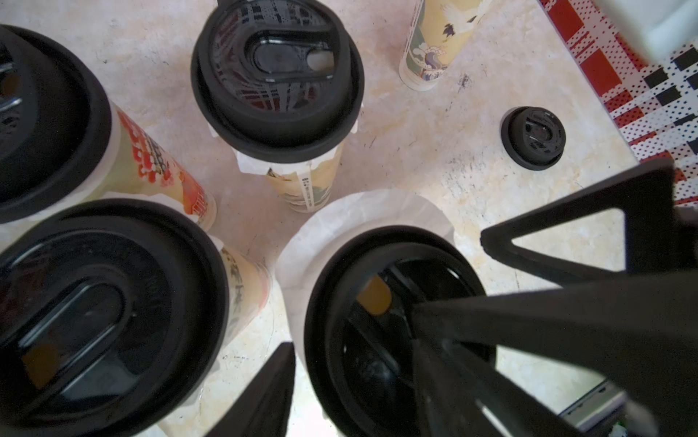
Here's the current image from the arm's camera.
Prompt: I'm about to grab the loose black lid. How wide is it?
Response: about 3.4 in

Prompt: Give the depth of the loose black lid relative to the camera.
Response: about 13.1 in

